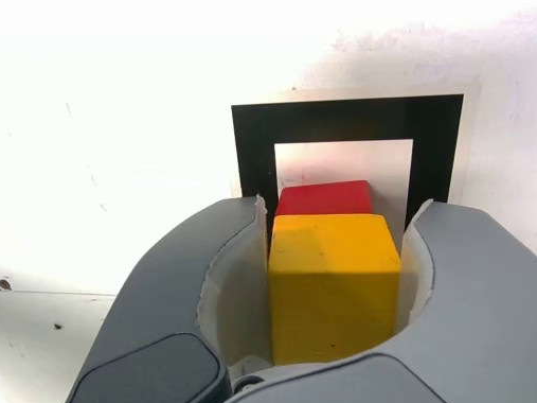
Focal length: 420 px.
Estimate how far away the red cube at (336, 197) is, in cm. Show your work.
Real span ≈ 4.0 cm
Edges: (279, 199), (370, 197)
Span in the image = √((370 − 279)² + (199 − 197)²) = 91 px
Depth = focal length × real span / span in the image = 420 × 4.0 / 91 = 18.5 cm
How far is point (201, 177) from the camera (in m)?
0.204
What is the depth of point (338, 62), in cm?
16.8
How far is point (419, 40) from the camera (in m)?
0.160
